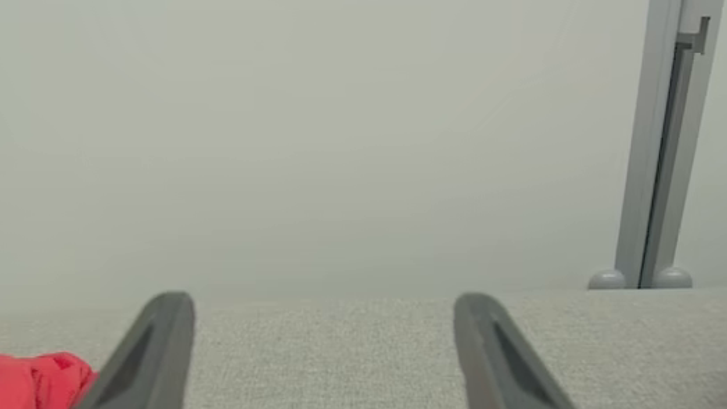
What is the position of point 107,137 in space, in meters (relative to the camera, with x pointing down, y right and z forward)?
(-0.070, -0.269, 0.715)

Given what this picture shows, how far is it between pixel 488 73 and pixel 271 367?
1.358 ft

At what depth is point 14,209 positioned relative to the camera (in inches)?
29.39

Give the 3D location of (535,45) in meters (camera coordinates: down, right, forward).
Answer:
(-0.151, 0.165, 0.670)

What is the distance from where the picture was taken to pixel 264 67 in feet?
2.248

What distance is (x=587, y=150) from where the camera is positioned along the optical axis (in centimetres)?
70.4

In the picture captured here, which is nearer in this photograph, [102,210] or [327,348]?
[327,348]

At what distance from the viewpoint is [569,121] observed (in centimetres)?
69.4

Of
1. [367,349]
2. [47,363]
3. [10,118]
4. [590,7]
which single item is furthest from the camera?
[10,118]

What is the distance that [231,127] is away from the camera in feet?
2.321

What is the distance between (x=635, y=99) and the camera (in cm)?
68.6

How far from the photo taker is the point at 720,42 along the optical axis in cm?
66.7

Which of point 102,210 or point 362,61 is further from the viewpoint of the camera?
point 102,210

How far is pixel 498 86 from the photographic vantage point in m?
0.685

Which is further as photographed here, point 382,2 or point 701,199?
point 701,199

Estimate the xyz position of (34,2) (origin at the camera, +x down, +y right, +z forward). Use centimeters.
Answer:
(-19.8, -32.2, 67.1)

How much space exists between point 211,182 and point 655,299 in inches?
18.13

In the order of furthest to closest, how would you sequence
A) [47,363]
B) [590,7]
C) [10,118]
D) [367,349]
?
1. [10,118]
2. [590,7]
3. [367,349]
4. [47,363]

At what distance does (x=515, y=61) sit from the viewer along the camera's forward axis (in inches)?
26.61

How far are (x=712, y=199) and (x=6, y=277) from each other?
792 mm

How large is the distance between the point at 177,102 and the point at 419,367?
44.4cm

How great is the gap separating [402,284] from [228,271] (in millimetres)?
197

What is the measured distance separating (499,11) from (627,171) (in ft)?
0.695
